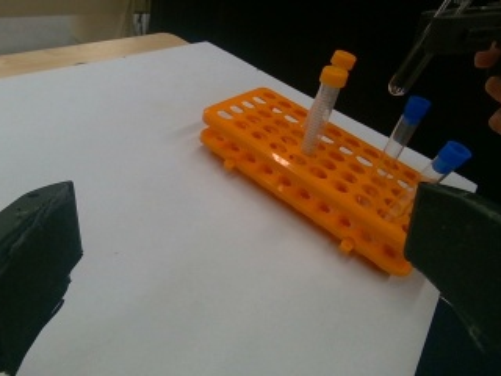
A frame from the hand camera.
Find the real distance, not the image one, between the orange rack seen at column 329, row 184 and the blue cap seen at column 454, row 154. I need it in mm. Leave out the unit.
97
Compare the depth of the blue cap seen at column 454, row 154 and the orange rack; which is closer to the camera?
blue cap
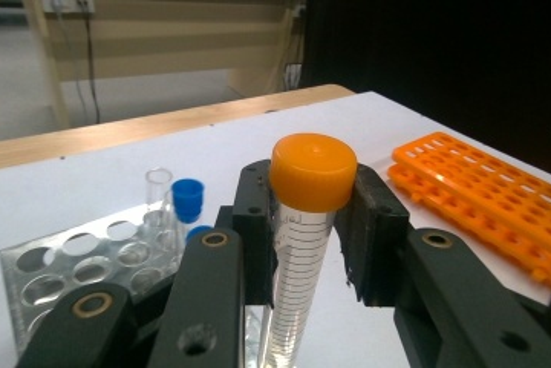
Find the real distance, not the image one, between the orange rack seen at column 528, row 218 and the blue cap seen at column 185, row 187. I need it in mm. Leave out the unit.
346
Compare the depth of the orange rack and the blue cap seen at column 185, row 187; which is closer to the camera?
blue cap
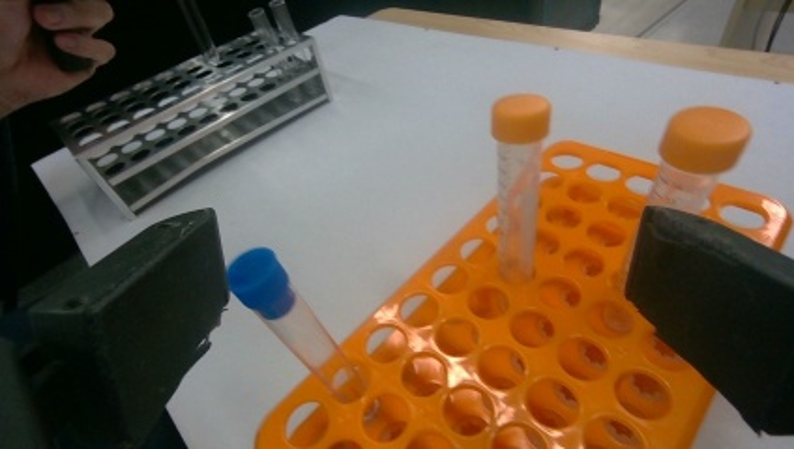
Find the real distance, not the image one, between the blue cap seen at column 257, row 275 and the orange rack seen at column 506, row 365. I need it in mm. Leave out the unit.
107
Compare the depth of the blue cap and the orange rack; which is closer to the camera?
blue cap
